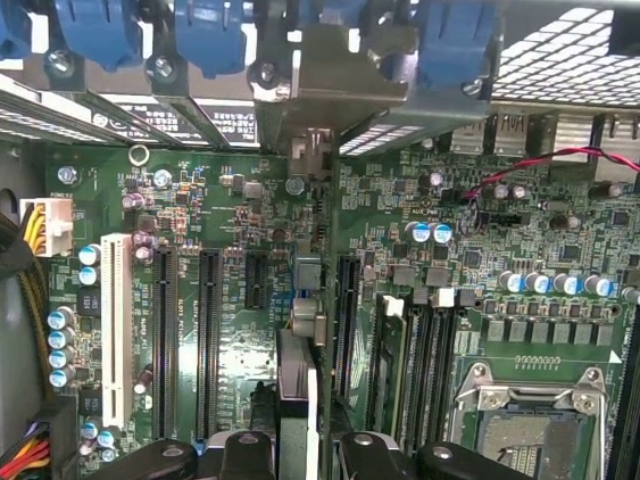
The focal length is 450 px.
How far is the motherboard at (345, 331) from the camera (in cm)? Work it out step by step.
Real size ≈ 26.4 cm
Endpoints: (69, 330), (630, 333)
Apparent size = √((630 - 69)² + (333 - 330)²) = 561 px
Depth = focal length · real size / apparent size = 450 · 26.4 / 561 = 21.2 cm
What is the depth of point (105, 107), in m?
0.11
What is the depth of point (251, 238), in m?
0.20
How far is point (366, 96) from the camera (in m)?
0.09
